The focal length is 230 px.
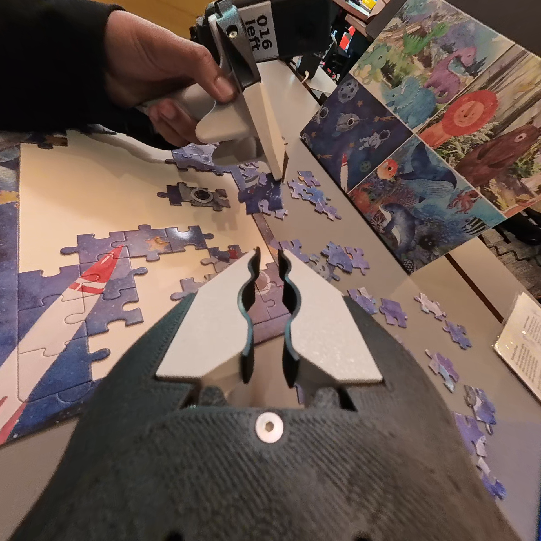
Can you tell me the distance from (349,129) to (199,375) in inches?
15.91

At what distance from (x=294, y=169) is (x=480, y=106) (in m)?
0.224

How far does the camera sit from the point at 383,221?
32.5 centimetres

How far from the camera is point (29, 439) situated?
0.113 meters

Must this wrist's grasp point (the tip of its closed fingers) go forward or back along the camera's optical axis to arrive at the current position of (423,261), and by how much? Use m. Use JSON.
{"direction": "forward", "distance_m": 0.144}

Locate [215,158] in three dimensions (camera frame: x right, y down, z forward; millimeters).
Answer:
(-48, -98, 198)

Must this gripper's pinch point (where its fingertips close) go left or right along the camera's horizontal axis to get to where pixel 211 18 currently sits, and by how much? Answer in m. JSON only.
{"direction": "left", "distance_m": 0.047}

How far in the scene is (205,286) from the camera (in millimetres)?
98

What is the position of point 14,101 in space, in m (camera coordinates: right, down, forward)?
(-0.205, -0.135, 0.182)

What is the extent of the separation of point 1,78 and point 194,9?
364 mm

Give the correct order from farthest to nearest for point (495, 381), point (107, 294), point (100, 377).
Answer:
1. point (495, 381)
2. point (107, 294)
3. point (100, 377)

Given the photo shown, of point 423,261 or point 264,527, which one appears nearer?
point 264,527

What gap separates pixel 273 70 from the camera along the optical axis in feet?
1.791

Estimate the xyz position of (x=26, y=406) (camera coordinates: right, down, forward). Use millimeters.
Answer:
(-127, 71, 118)

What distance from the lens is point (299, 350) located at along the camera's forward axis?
72 mm

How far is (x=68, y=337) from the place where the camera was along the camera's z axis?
0.139m

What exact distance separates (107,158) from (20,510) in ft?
0.833

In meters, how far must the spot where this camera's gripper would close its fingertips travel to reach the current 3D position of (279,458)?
0.119

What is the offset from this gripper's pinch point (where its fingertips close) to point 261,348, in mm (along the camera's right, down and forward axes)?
(-7, 77, 29)

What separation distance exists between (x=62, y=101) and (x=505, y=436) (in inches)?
20.17

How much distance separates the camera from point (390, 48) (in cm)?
31.4

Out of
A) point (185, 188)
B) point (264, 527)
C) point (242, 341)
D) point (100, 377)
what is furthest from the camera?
point (185, 188)

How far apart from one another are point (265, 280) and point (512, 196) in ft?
0.929

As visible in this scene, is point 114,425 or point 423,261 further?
point 423,261

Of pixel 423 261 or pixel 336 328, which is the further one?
pixel 423 261

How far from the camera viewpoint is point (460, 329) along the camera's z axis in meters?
0.287

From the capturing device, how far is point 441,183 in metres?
0.284
